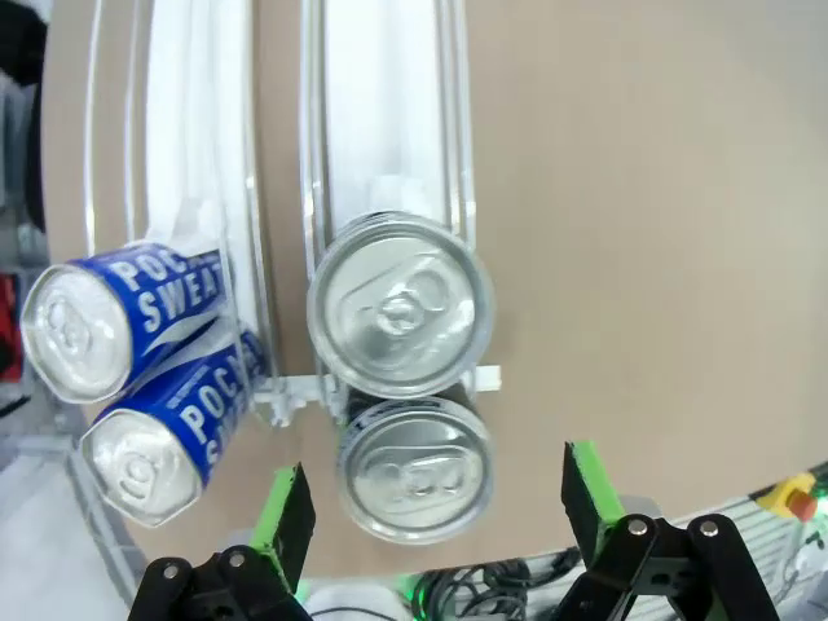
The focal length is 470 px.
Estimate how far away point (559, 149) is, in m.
0.270
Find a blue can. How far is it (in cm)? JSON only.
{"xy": [153, 446], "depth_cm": 14.8}
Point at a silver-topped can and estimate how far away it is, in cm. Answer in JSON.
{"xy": [401, 303], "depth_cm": 13.2}
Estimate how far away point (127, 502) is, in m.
0.151
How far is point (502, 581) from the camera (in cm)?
49.2
